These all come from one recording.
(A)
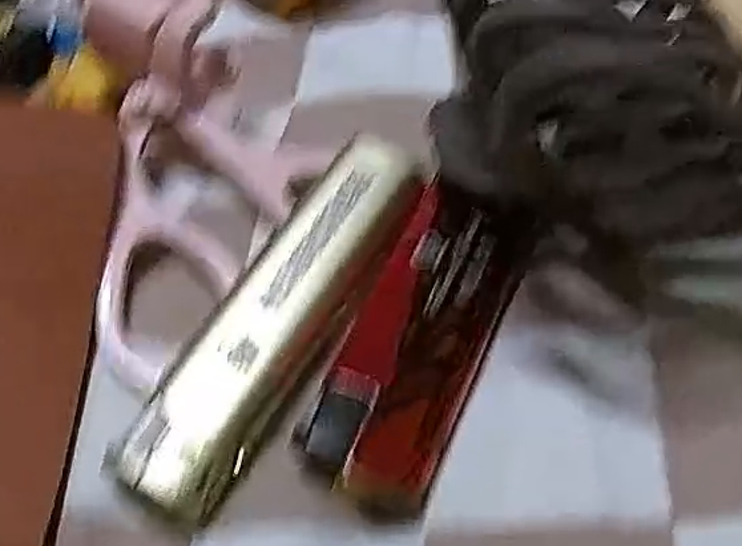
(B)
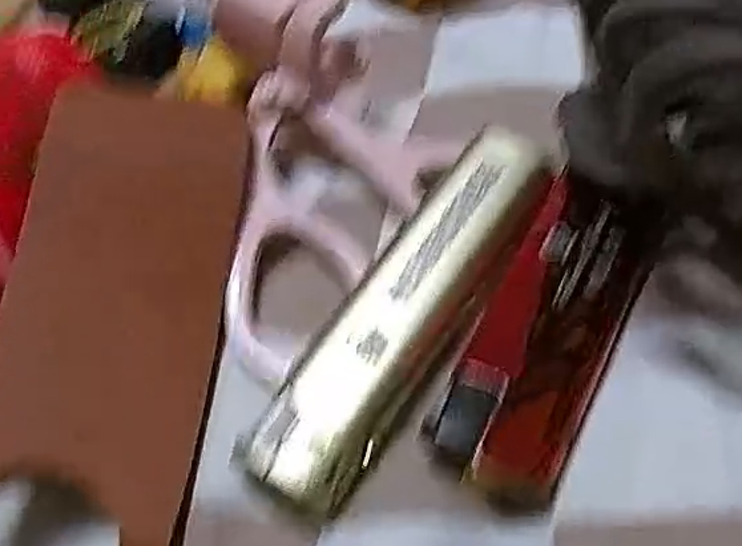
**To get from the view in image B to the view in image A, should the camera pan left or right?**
Right

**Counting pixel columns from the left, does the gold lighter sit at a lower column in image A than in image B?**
Yes

